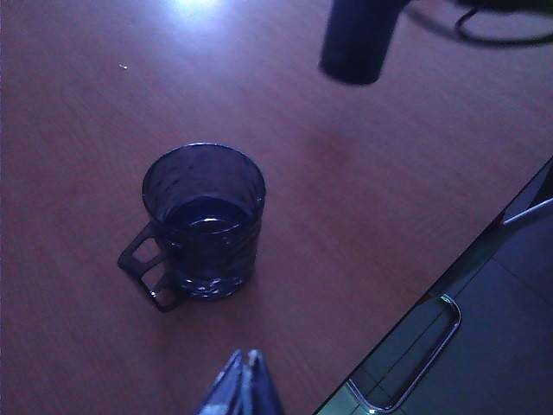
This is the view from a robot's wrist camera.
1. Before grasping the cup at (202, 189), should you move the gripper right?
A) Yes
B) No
B
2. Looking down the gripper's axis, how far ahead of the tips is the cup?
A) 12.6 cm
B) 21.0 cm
B
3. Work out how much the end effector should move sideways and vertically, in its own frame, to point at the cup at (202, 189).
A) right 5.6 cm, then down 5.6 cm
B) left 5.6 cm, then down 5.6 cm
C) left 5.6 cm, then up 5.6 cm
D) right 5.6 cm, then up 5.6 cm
B
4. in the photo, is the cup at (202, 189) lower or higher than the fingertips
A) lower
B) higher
B
